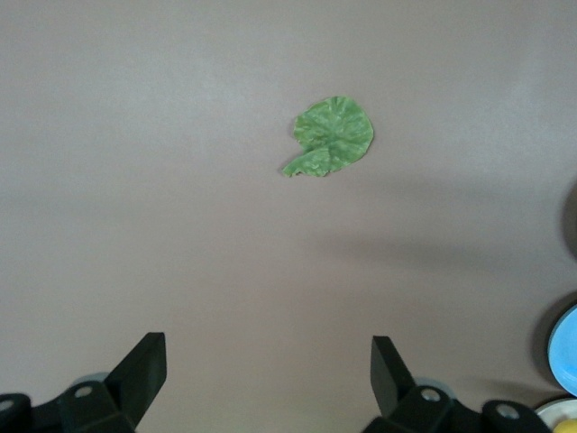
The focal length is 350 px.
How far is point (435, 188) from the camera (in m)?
0.54
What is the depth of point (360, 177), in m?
0.54
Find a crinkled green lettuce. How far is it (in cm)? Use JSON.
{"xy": [334, 131], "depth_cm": 52.4}
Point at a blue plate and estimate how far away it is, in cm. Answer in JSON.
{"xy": [563, 336], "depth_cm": 56.2}
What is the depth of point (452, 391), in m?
0.61
